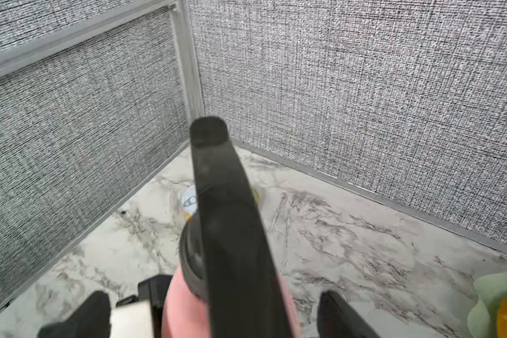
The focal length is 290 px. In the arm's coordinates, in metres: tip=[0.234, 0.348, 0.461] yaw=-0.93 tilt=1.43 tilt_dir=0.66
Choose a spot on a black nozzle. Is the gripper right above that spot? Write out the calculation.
Black nozzle: pixel (225, 229)
Where the gripper would land: (217, 310)
Gap right in the picture: about 0.007 m
Gap up in the picture: about 0.000 m
Picture right, in the arm's axes = (cos(yaw), sin(yaw)) = (cos(-0.93), sin(-0.93)) = (0.598, -0.802)
Picture up, in the arm's axes = (-sin(yaw), cos(yaw)) = (0.802, 0.598)
Move = gap right * picture right + gap up * picture up = 0.007 * (0.598, -0.802) + 0.000 * (0.802, 0.598) = (0.004, -0.006) m
New position = tip + move = (0.234, 0.348) + (0.004, -0.006) = (0.238, 0.342) m
Distance to move = sqrt(0.004^2 + (-0.006)^2) = 0.007 m
Lined up (within 0.02 m)? 0.007 < 0.02, so yes
